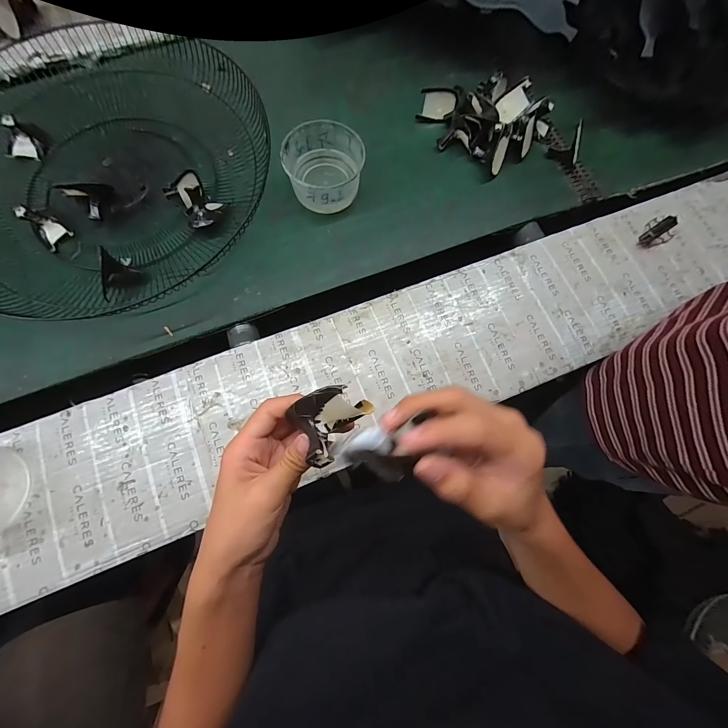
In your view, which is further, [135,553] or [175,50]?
[175,50]

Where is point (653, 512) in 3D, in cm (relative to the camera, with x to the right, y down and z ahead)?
(105.3, 54.0, 117.2)

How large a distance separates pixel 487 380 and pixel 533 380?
0.211ft

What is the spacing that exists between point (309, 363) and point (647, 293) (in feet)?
1.676

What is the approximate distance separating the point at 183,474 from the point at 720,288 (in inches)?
26.48

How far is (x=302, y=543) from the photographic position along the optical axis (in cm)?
39.2

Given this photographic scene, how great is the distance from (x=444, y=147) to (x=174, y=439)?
61.1 centimetres

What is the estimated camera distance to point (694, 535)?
116.7cm

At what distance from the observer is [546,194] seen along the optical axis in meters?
0.542

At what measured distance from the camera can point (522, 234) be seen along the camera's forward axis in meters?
0.529

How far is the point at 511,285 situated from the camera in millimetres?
471

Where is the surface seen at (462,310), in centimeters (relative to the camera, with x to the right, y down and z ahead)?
(14.0, -7.6, 45.9)

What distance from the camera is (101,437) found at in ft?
1.299

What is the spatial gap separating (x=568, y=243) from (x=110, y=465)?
2.295ft

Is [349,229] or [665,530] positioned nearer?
[349,229]

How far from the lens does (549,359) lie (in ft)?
1.465

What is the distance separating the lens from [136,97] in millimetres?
549

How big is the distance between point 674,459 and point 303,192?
0.580 meters

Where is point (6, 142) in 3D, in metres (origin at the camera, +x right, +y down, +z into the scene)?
(-0.558, -0.345, 0.503)

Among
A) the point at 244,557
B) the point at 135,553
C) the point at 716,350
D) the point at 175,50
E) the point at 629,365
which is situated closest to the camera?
the point at 244,557

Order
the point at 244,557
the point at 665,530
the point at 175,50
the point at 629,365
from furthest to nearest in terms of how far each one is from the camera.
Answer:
1. the point at 665,530
2. the point at 175,50
3. the point at 629,365
4. the point at 244,557

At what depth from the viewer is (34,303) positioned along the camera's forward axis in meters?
0.425

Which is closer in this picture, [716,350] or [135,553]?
[716,350]
